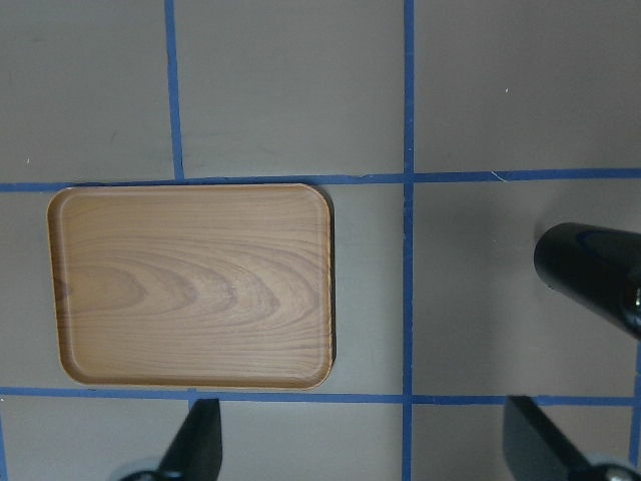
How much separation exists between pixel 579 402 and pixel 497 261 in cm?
17.8

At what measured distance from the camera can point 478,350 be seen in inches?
19.63

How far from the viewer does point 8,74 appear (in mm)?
495

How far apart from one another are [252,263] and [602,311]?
32.4 cm

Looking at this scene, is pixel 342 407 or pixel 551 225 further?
pixel 342 407

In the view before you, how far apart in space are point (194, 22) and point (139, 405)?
42.1 centimetres

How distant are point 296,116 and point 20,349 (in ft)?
1.353

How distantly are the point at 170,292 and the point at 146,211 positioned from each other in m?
0.091

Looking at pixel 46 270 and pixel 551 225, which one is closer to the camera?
pixel 551 225

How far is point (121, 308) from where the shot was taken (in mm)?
519

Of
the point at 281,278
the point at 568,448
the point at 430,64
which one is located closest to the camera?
the point at 568,448

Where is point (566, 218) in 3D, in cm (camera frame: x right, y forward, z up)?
(24.1, 47.4, 2.1)

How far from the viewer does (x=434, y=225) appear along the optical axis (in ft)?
1.589

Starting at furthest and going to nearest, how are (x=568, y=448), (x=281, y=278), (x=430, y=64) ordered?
(x=281, y=278) → (x=430, y=64) → (x=568, y=448)

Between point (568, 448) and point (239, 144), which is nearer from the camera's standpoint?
point (568, 448)

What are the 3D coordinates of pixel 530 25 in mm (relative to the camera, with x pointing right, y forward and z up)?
(194, 450, 206)

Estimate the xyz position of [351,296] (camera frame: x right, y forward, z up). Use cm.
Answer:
(2.4, 50.1, -6.0)

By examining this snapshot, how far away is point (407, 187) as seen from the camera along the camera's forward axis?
481 mm

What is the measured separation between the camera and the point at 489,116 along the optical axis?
0.465 metres

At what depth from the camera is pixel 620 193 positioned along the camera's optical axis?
1.528 feet

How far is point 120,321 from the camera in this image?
1.711 ft

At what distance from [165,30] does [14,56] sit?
168 mm

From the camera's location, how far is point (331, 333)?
19.74 inches
